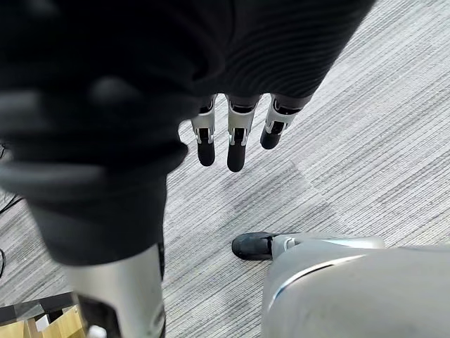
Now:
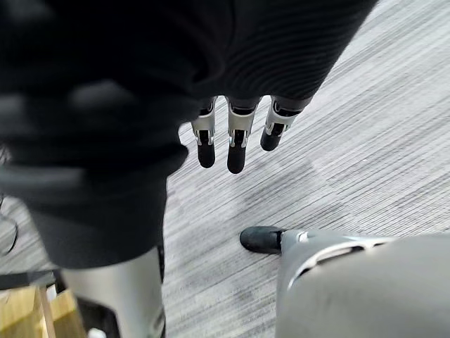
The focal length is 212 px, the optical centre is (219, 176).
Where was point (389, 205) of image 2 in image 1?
[373, 201]
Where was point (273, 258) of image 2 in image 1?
[265, 264]
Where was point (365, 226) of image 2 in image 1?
[352, 224]
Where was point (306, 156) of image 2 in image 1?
[290, 160]
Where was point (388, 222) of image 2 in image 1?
[373, 218]
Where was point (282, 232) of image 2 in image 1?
[272, 237]
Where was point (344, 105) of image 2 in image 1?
[323, 107]
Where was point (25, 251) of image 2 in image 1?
[13, 279]
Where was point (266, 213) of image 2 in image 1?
[255, 219]
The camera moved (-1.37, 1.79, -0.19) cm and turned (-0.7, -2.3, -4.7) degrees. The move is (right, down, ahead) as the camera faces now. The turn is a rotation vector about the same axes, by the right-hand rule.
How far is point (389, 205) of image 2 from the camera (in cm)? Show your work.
Match in image 1: (373, 201)
Lens distortion: small
Corrected for the turn = (373, 201) rotated by (0.7, 2.3, 4.7) degrees = (384, 212)
Shift in y = 212 − 205 = 7 px, too small to triangulate
Depth ≈ 47.5 cm
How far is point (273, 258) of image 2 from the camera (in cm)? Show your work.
Match in image 1: (265, 264)
Lens distortion: small
Corrected for the turn = (265, 264) rotated by (0.7, 2.3, 4.7) degrees = (266, 266)
Shift in y = 266 − 258 = 8 px, too small to triangulate
Depth ≈ 53.0 cm
